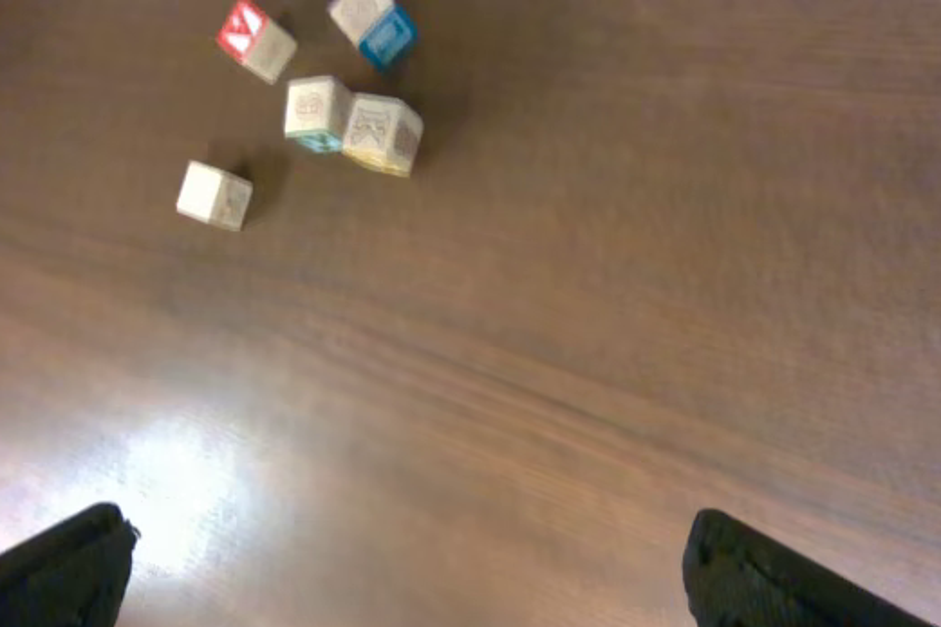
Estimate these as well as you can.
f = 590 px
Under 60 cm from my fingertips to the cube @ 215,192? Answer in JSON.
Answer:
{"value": true}
